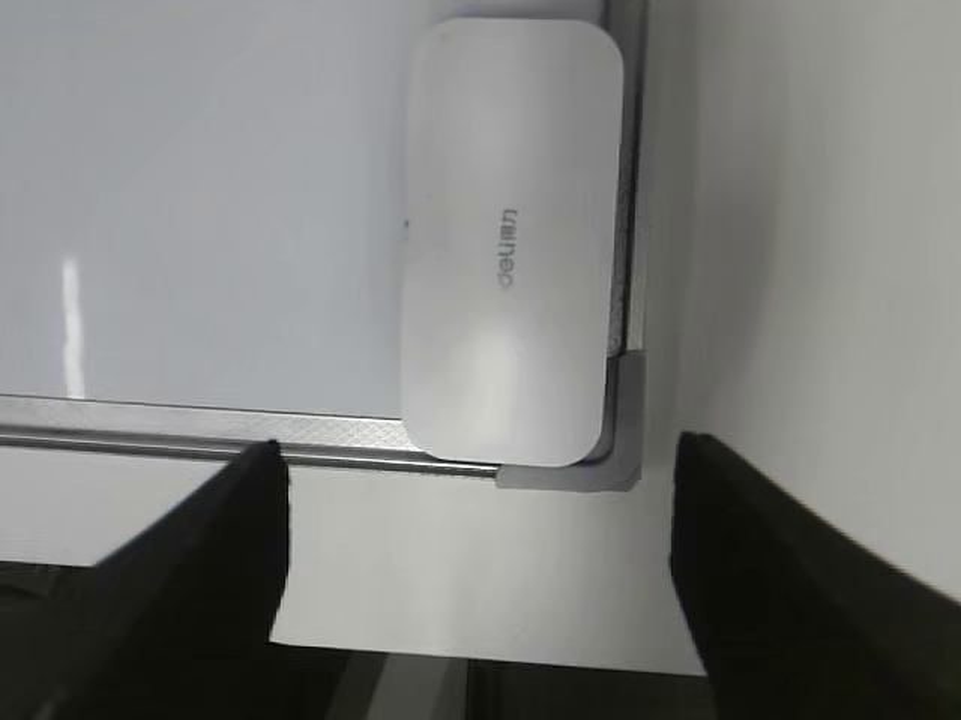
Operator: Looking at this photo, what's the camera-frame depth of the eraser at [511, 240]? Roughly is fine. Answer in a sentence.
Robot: The eraser at [511, 240] lies at roughly 22 cm from the camera.
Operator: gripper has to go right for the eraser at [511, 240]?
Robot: yes
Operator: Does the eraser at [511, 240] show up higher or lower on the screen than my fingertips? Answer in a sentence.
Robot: In the picture, the eraser at [511, 240] appears higher than the fingertips.
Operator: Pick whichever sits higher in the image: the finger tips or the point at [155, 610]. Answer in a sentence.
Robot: The finger tips are higher in the image.
